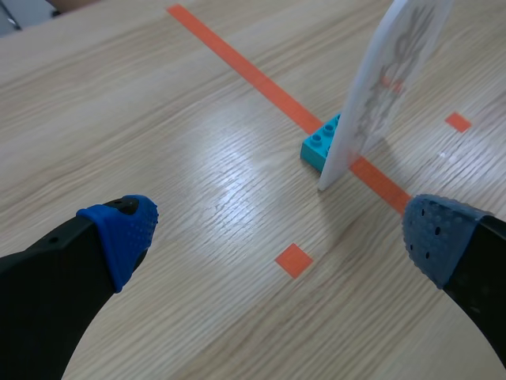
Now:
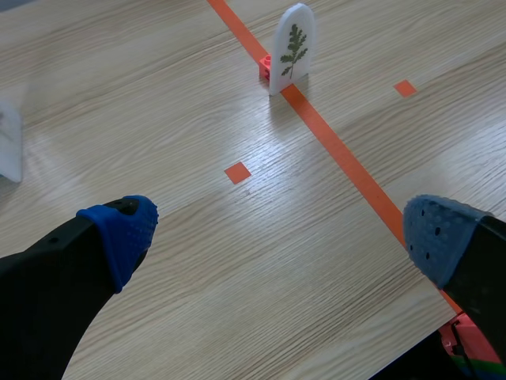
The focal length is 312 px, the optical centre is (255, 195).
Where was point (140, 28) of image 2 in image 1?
[117, 74]
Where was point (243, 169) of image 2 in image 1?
[300, 254]
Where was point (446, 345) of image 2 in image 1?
out of view
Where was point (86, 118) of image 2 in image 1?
[59, 205]
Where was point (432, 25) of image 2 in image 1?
[463, 47]
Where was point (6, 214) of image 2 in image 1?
out of view
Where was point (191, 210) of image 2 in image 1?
[243, 329]
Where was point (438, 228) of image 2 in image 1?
on the gripper
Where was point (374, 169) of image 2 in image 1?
hidden
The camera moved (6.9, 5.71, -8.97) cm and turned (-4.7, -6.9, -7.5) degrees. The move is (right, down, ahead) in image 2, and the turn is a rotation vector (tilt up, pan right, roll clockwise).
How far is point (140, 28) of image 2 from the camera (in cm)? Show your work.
In image 1: (117, 74)
Lens distortion: small
Without the rotation = (117, 74) rotated by (4.7, 6.9, 7.5) degrees = (174, 35)
Shift in x = 174 - 140 = 34 px
Pixels from centre = 174 - 255 = -81 px
Depth = (focal length * move right - pixels from centre * move ahead) / shift = (312 * 6.9 - (-81) * (-8.97)) / 34 = (2152.8 - 726.57) / 34 = 1426.23 / 34 = 41.9 cm
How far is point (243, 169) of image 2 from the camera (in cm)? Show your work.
In image 1: (300, 254)
Lens distortion: small
Without the rotation = (300, 254) rotated by (4.7, 6.9, 7.5) degrees = (332, 237)
Shift in x = 332 - 243 = 89 px
Pixels from centre = 332 - 255 = 77 px
Depth = (focal length * move right - pixels from centre * move ahead) / shift = (312 * 6.9 - 77 * (-8.97)) / 89 = (2152.8 - (-690.69)) / 89 = 2843.49 / 89 = 31.9 cm
